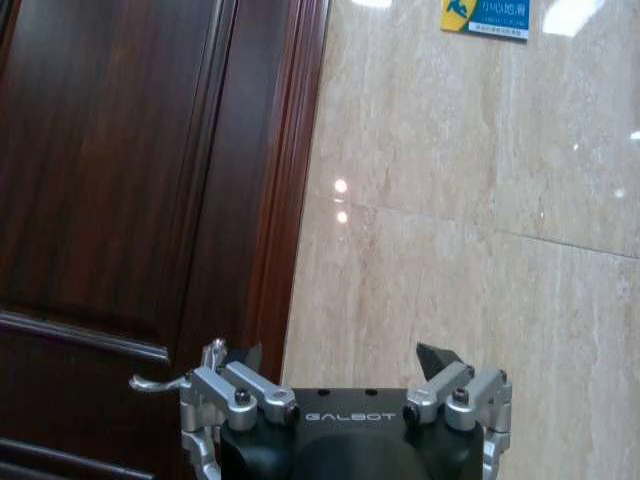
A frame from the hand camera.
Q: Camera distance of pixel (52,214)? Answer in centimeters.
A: 54.5
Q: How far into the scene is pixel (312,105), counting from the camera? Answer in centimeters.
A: 42.4
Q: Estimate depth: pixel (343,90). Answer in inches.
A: 17.7
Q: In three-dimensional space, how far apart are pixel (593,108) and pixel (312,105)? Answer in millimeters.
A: 370
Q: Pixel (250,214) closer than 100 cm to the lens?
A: Yes
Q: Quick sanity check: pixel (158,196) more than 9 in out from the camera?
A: Yes
